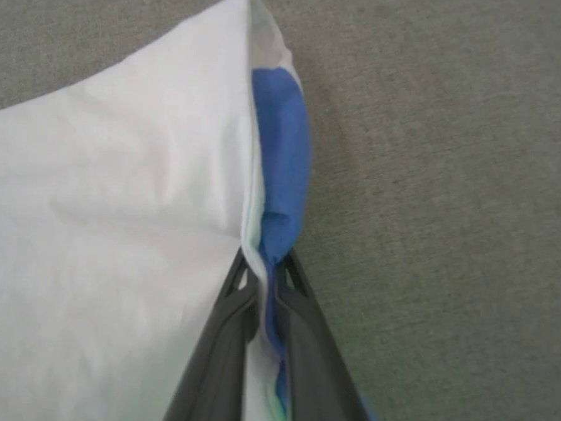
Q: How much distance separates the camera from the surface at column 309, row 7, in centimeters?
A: 17.2
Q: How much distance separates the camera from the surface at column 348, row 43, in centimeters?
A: 16.3
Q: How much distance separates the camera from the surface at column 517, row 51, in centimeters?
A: 15.9
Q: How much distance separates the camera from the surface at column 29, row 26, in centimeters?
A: 17.3
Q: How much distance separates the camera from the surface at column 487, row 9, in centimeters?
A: 17.0
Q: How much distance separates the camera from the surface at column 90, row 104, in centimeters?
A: 15.2
